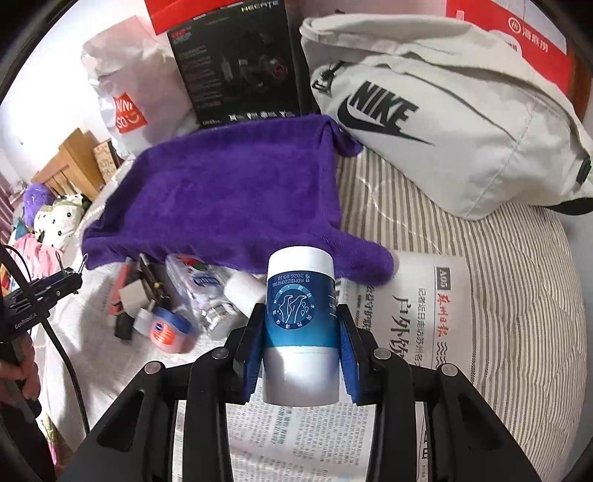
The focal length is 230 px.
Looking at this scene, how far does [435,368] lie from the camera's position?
13.3 centimetres

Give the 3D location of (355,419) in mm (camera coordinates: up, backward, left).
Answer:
(-117, -125, -38)

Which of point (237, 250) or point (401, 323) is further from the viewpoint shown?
point (237, 250)

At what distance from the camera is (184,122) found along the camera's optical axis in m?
0.354

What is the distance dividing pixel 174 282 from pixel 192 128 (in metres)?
0.362

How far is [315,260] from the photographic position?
10.3cm

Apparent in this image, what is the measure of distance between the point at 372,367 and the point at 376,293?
111mm

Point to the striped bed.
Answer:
[519,296]

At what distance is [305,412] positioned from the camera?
133 mm

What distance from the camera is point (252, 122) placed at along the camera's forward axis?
28.3 cm

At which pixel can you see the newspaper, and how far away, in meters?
(426, 307), 0.157 meters

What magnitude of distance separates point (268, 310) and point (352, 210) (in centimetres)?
16.0

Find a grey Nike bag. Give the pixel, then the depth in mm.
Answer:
[463, 122], 133 mm

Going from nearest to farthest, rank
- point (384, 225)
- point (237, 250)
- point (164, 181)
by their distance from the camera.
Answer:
point (237, 250)
point (384, 225)
point (164, 181)

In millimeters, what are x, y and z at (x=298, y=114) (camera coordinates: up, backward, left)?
(230, -330, 4)

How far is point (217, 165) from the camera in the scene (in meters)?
0.291

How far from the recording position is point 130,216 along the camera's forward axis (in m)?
0.268

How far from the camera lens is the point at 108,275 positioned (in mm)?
222

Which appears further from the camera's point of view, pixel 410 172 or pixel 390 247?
pixel 410 172

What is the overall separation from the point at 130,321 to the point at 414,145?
13.41 inches
